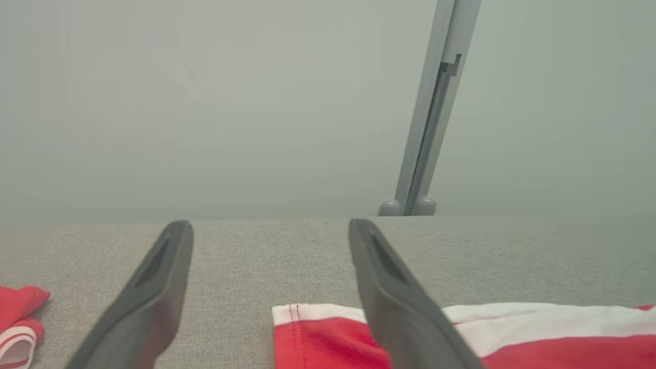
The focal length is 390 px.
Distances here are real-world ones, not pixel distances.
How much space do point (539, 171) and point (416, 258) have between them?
569 mm

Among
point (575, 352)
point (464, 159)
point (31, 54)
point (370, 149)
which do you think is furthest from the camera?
point (464, 159)

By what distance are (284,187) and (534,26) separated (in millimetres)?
482

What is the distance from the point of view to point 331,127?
26.15 inches

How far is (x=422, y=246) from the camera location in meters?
0.39

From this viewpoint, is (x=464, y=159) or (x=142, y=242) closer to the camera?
(x=142, y=242)

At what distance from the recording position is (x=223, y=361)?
22.8cm

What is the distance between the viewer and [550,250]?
403 millimetres

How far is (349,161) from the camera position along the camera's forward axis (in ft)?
2.30

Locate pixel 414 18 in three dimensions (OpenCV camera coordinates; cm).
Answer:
(12.8, -25.1, 62.4)

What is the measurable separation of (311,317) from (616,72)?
776 millimetres

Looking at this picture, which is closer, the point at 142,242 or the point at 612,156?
the point at 142,242

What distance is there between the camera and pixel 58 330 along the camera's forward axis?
233mm

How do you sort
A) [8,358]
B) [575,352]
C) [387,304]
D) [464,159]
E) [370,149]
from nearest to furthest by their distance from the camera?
[387,304] → [8,358] → [575,352] → [370,149] → [464,159]

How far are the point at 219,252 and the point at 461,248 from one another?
0.23 metres

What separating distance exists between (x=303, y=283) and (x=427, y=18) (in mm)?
491

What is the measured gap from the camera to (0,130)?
20.45 inches

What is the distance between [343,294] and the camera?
0.987 ft

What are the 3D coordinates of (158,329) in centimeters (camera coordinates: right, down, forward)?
(-3.3, 2.9, 7.3)

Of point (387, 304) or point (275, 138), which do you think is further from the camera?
point (275, 138)

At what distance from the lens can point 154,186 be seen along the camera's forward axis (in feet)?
2.04

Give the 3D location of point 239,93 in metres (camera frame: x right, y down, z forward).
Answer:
(-0.136, -0.140, 0.598)

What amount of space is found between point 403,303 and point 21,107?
647 mm
